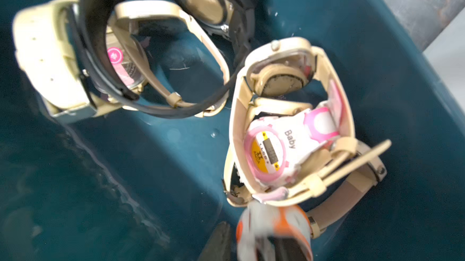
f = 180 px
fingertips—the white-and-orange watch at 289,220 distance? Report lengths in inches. 1.2 inches
